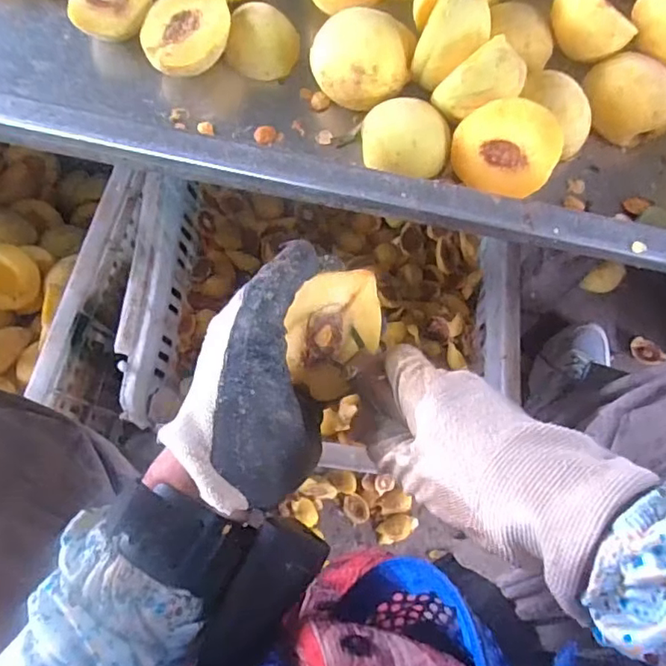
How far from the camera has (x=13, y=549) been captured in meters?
0.344

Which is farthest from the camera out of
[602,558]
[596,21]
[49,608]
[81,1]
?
[81,1]

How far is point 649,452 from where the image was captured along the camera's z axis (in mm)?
371

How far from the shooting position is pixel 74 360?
0.561 m

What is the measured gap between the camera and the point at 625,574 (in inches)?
8.40

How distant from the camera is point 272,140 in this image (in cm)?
42.9

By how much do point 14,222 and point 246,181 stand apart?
427 mm

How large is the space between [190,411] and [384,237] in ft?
1.326

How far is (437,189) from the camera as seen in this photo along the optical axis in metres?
0.359

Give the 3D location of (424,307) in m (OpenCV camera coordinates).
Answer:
(0.097, -0.027, 0.600)

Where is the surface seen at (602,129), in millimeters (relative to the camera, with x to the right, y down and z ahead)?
(201, -152, 419)

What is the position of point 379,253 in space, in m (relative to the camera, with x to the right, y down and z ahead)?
(0.052, -0.088, 0.623)

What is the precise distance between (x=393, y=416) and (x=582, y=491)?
0.308ft

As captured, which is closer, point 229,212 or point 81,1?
point 81,1

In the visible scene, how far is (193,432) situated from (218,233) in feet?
1.317

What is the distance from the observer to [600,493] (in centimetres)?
22.9

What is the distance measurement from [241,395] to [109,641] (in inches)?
4.56

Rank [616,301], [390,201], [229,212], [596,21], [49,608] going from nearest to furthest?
[49,608] → [390,201] → [596,21] → [229,212] → [616,301]

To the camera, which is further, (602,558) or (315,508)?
(315,508)

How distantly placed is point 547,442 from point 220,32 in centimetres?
37.2

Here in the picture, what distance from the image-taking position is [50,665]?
0.761ft

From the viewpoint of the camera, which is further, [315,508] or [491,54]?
[315,508]

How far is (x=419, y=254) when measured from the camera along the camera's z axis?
2.054 feet
